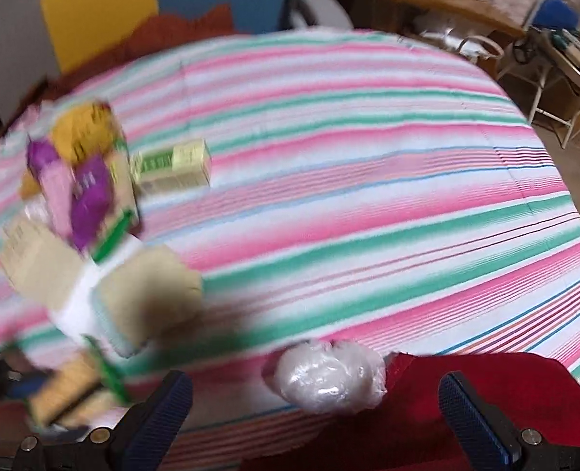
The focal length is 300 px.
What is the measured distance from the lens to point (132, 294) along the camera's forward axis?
6.56 inches

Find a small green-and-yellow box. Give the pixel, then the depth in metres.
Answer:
(175, 165), 0.230 metres

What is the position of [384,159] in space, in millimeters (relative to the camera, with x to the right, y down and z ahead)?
(87, -75, 265)

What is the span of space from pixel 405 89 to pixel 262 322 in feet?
1.05

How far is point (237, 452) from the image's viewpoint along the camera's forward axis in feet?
0.51

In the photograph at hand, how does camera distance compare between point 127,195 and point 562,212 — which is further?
point 562,212

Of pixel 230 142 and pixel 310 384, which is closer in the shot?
pixel 310 384

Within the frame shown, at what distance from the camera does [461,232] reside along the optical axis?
0.23 meters

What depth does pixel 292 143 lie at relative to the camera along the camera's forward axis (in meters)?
0.27

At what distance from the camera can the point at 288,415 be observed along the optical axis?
6.62 inches

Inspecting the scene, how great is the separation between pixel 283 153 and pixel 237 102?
9.9cm

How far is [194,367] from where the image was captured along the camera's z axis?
0.18 m

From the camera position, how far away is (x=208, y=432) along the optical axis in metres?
0.16

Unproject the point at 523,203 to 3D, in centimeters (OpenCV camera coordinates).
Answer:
(24.8, -4.7, 24.7)

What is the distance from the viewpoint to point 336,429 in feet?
0.52

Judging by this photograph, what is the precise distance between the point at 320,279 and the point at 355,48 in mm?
349

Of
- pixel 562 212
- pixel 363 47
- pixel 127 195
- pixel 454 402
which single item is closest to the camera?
pixel 454 402

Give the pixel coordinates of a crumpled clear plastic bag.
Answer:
(331, 377)

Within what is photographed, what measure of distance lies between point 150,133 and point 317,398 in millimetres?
305
